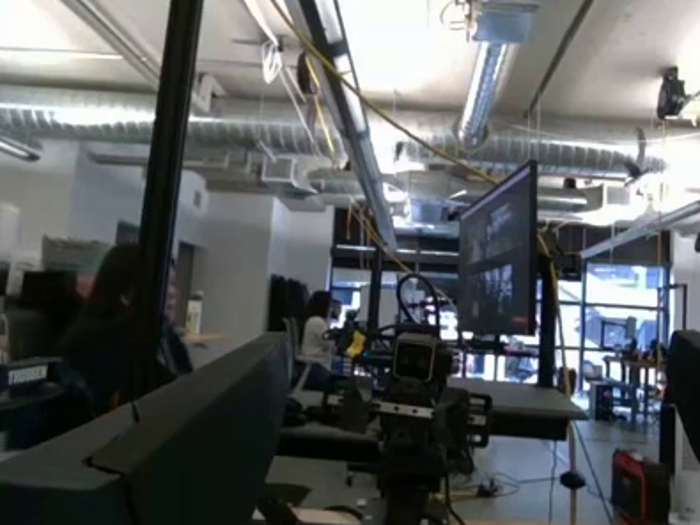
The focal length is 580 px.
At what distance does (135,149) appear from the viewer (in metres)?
4.70

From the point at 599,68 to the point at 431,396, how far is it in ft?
11.21

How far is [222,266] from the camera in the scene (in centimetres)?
555.9

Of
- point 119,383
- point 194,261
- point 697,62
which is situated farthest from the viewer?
point 194,261

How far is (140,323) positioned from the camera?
2.579 ft

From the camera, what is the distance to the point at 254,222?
559.5 centimetres

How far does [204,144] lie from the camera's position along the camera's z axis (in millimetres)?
4686

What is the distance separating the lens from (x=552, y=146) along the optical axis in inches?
155.18

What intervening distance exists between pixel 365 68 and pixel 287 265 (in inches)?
92.53

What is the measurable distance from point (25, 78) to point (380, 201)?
2596mm

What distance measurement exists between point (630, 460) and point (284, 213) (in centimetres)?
368.5

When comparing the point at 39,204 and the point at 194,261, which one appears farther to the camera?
the point at 194,261

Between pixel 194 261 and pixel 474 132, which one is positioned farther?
pixel 194 261

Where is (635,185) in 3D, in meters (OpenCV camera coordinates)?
(2.271, -0.615, 4.285)

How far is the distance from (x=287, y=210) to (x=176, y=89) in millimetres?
4875

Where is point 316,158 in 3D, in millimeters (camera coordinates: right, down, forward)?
(-268, -895, 5024)

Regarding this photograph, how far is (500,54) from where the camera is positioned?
2.82 m

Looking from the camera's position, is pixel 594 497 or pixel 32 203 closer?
pixel 594 497

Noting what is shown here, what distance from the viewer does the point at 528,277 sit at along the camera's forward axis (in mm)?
1150

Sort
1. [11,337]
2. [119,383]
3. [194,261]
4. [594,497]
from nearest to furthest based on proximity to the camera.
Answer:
[119,383] → [11,337] → [594,497] → [194,261]

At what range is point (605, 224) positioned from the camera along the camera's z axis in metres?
5.01

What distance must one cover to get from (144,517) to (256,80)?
4.21 metres

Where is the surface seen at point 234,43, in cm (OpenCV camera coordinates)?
(-68.9, -134.5, 362.2)
